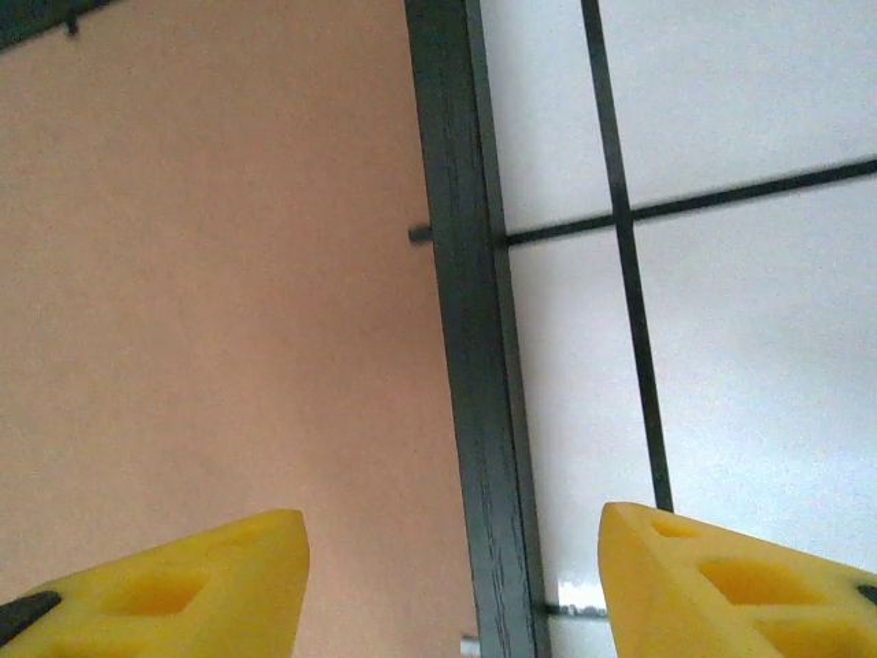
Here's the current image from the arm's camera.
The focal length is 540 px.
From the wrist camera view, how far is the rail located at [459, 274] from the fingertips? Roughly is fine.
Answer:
7 cm.
